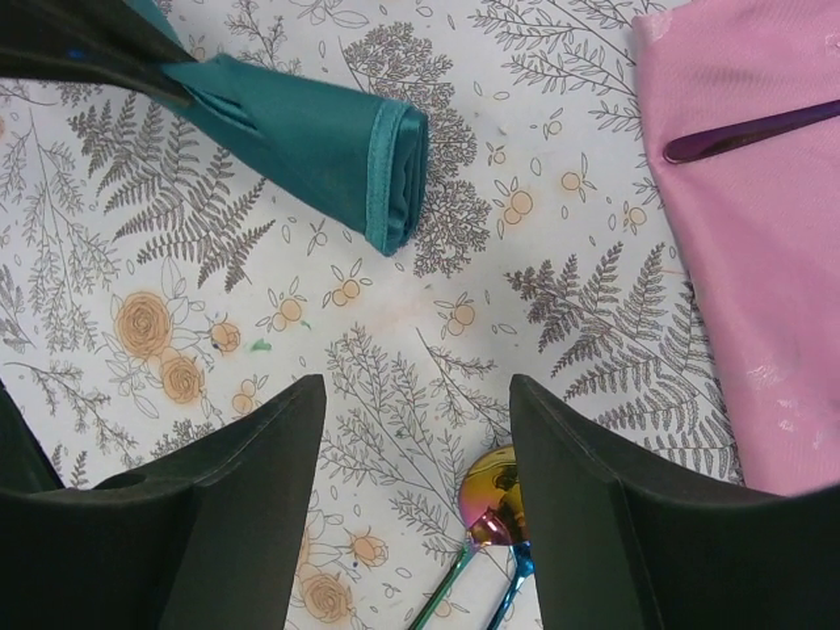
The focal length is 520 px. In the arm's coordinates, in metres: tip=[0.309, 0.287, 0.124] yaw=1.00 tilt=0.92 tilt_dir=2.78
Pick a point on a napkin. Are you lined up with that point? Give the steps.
Napkin: pixel (345, 150)
Spot straight below the gripper: (475, 363)
Offset right in the image ≈ -0.031 m
Offset up in the image ≈ 0.078 m
Image right, in the arm's axes = (cos(yaw), sin(yaw)) = (cos(1.00), sin(1.00)) = (0.540, 0.841)
Image up, in the arm's axes = (-sin(yaw), cos(yaw)) = (-0.841, 0.540)
Move = offset right × image right + offset up × image up = -0.031 × (0.540, 0.841) + 0.078 × (-0.841, 0.540) = (-0.082, 0.016) m
Goal = tip + move = (0.309, 0.287) + (-0.082, 0.016) = (0.227, 0.303) m
Distance to move = √((-0.082)² + 0.016²) = 0.084 m
Lined up (within 0.02 m)? 0.084 ≥ 0.02, so no
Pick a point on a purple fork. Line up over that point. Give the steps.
Purple fork: pixel (710, 143)
Spot straight below the gripper: (475, 363)
Offset right in the image ≈ 0.104 m
Offset up in the image ≈ 0.097 m
Image right, in the arm's axes = (cos(yaw), sin(yaw)) = (cos(1.00), sin(1.00)) = (0.540, 0.841)
Image up, in the arm's axes = (-sin(yaw), cos(yaw)) = (-0.841, 0.540)
Move = offset right × image right + offset up × image up = 0.104 × (0.540, 0.841) + 0.097 × (-0.841, 0.540) = (-0.025, 0.140) m
Goal = tip + move = (0.309, 0.287) + (-0.025, 0.140) = (0.284, 0.427) m
Distance to move = √((-0.025)² + 0.140²) = 0.142 m
Already lined up (within 0.02 m)? 0.142 ≥ 0.02, so no
